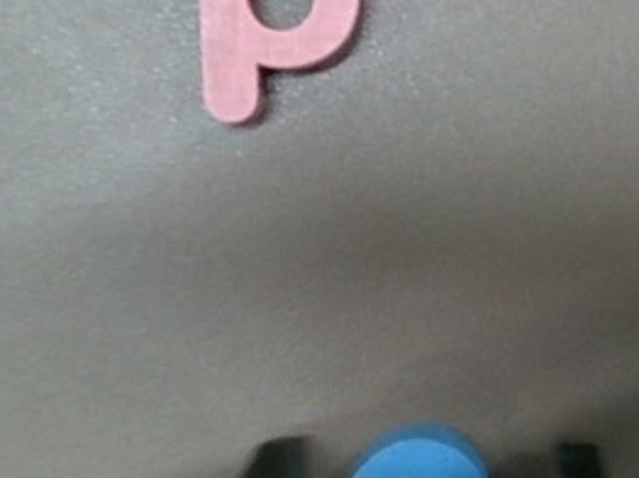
i need the depth for point (510, 123)
Around 156 millimetres.
does the camera sit more than 80 millimetres from point (10, 367)
Yep.
Is point (335, 198) more distant from the camera than 74 millimetres?
Yep.
